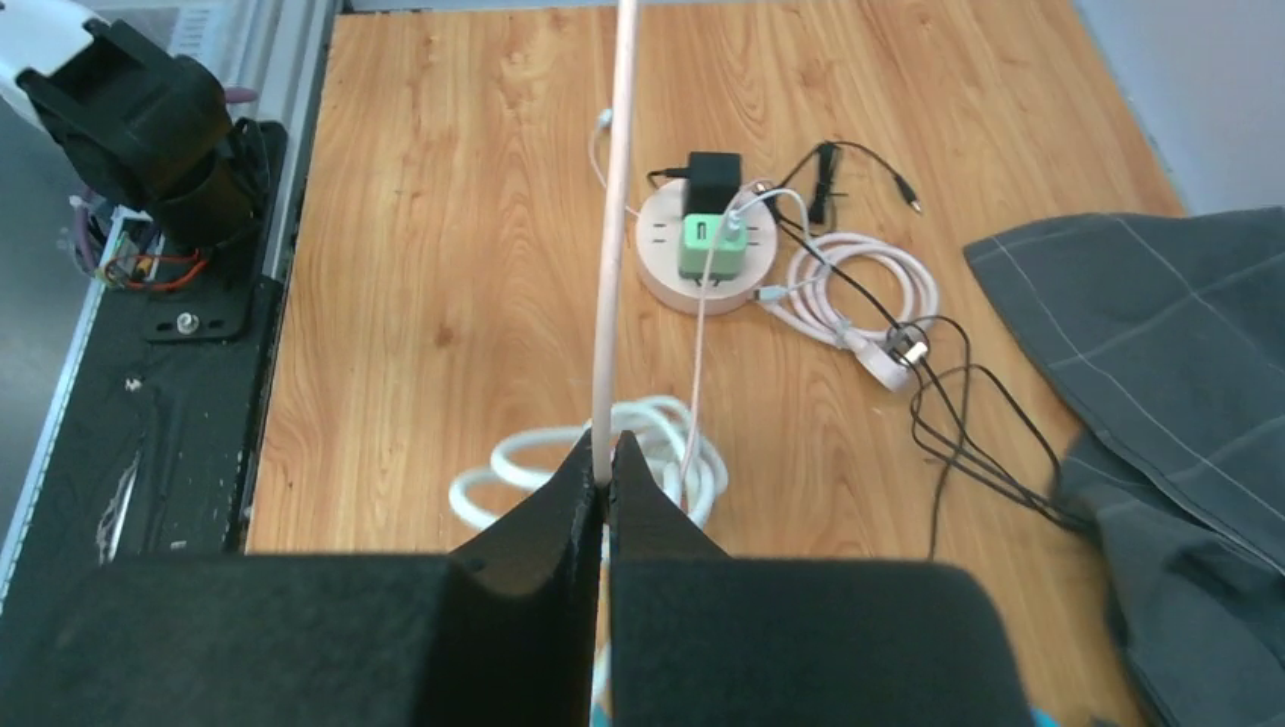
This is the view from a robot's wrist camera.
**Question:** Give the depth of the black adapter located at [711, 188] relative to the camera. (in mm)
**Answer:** 420 millimeters

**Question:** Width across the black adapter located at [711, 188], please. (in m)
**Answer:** 0.034 meters

